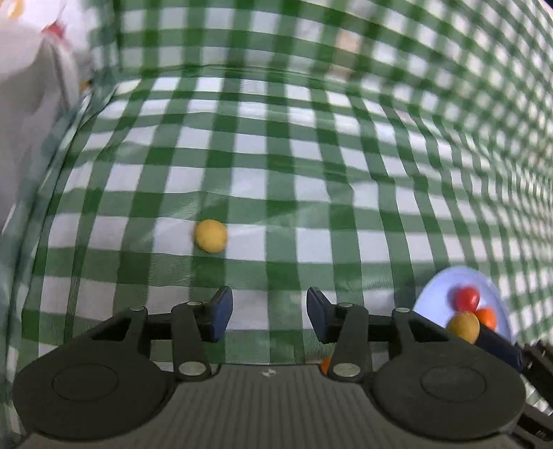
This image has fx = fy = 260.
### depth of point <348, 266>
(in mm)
228

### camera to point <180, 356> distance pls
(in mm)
63

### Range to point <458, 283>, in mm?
227

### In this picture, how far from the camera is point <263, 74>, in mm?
329

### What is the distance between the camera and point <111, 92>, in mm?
254

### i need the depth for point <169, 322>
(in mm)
86

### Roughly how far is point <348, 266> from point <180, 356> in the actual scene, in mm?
189

